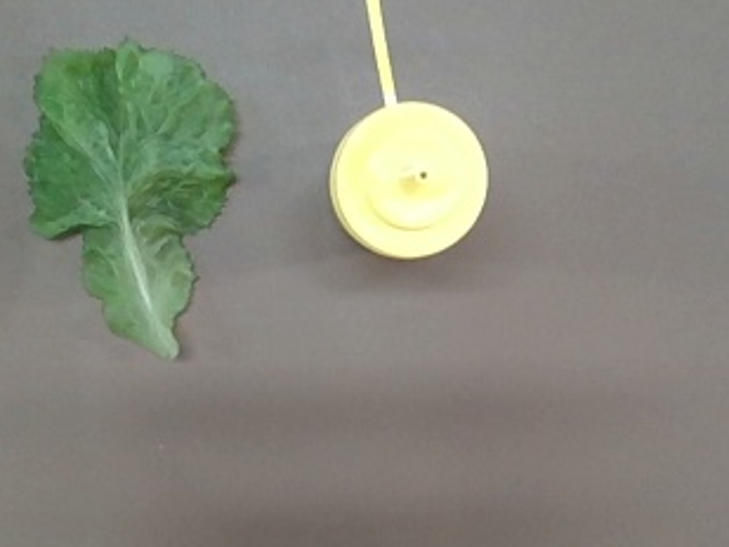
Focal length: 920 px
Would pulling the leaf to the right bring it closer to the centre of the photo?
yes
If the camera rolled a full turn around its lens axis, which side of the image would the leaf be on, right or left?
left
